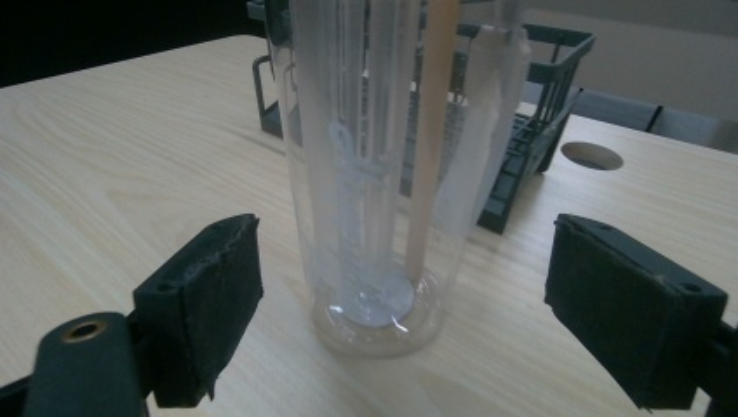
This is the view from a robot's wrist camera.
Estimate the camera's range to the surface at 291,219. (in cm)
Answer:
25.1 centimetres
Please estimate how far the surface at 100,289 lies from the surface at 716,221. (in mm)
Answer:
394 millimetres
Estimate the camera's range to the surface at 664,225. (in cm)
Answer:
25.9 centimetres
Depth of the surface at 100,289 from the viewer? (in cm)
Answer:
20.1 centimetres
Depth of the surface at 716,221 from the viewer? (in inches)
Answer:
10.4 inches
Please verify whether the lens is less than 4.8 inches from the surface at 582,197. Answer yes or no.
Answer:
no
